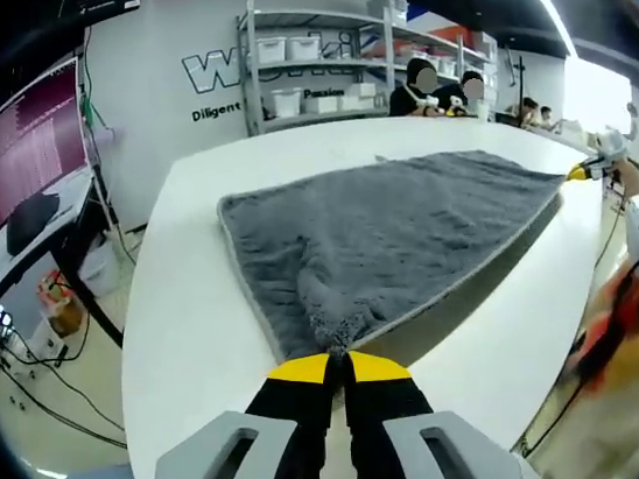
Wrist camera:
The spot at pixel column 337, row 53 is more remote from the camera than the grey towel at pixel column 391, row 230 by 219 cm.
The spot at pixel column 315, row 72 is more remote from the camera than the white table at pixel column 192, row 316 by 229 cm.
The spot at pixel column 341, row 62 is more remote from the camera than the spot at pixel column 205, row 208 by 155 cm.
The spot at pixel column 275, row 173 is more remote from the camera than the spot at pixel column 374, row 247 by 26 cm.
